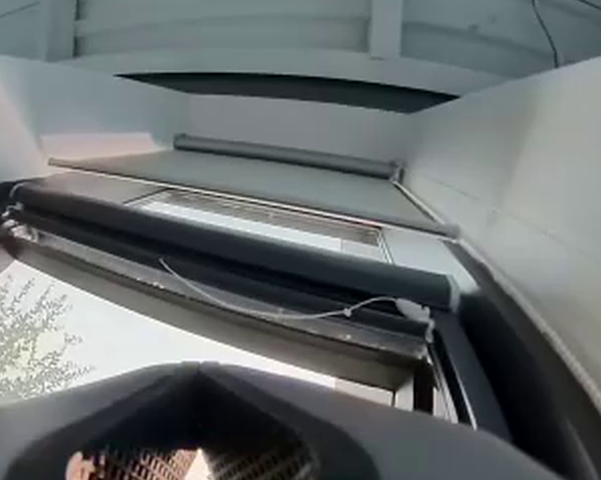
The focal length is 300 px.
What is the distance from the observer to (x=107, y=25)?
1.232 m

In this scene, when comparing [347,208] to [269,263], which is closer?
[269,263]

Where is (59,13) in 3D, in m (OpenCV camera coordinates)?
(-1.283, -1.333, 1.113)

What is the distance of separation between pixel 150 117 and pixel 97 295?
0.654 meters

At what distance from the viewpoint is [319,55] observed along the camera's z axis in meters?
1.007

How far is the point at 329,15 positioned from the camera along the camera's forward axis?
1.149 meters

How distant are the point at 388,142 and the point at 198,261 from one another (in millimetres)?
816

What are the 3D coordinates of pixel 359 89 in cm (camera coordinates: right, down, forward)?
(23.1, -51.7, 104.9)

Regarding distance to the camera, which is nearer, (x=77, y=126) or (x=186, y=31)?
(x=77, y=126)

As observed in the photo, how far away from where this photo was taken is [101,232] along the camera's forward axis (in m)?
0.367

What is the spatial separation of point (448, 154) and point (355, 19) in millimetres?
932

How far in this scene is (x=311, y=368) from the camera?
0.361 metres

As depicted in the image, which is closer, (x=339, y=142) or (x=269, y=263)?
(x=269, y=263)

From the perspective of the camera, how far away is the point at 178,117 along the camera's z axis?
983mm

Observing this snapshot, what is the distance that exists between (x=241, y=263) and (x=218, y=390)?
267 millimetres

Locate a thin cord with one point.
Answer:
(269, 311)

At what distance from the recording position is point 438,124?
2.159 feet

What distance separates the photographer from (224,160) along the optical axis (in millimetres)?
892
